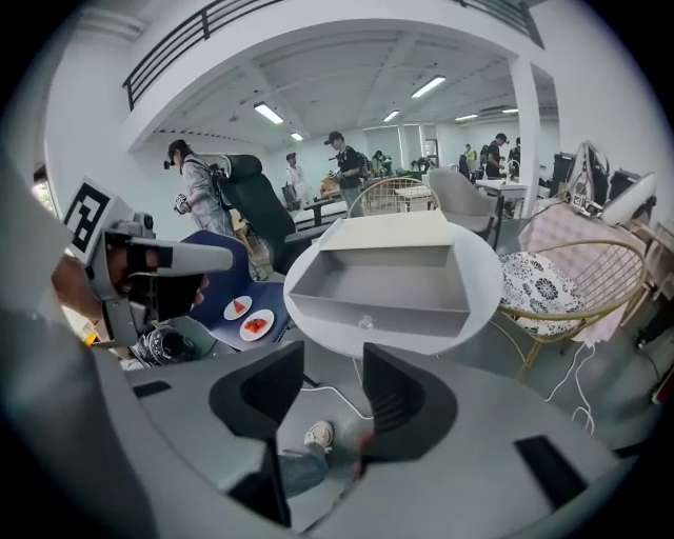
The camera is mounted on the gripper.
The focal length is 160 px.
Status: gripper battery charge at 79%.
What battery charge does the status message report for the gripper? The status message reports a gripper battery charge of 79%.
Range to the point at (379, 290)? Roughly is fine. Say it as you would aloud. Twenty-seven centimetres
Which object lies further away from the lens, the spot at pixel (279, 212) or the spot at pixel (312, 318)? The spot at pixel (279, 212)
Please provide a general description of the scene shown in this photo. The photo shows a large indoor room with white walls and ceiling lights, seen through a wide-angle lens with a gripper in the foreground. An open box rests on a round white table, with several chairs placed around it. A number of people are standing in the background, some of them wearing caps.
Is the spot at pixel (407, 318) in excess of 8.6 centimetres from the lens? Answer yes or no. Yes
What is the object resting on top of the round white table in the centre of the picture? It is an open grey box.
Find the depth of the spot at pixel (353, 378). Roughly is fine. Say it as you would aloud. Seventy-one centimetres
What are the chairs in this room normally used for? Sitting on.
